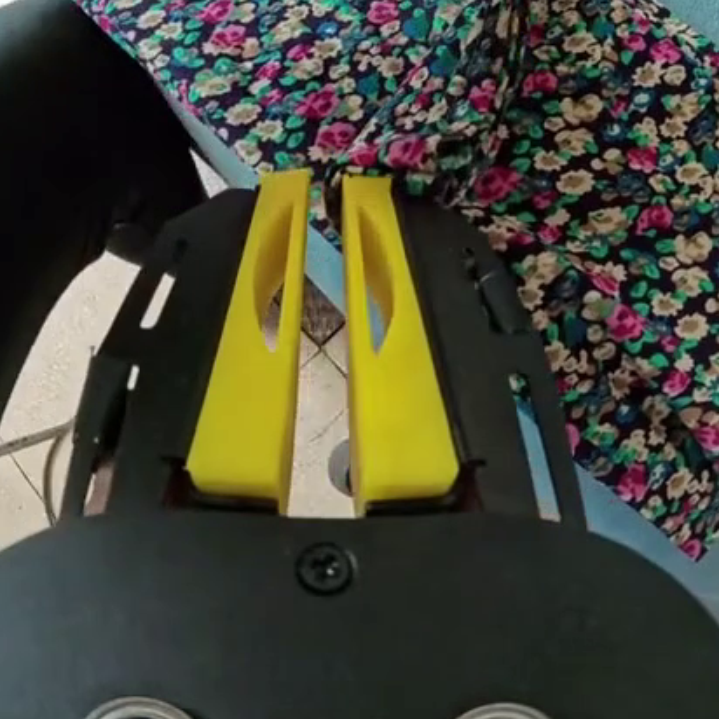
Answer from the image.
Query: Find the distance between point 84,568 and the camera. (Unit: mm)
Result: 51mm.
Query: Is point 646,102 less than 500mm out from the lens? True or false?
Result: True.
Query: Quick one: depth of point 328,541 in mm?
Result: 57mm.
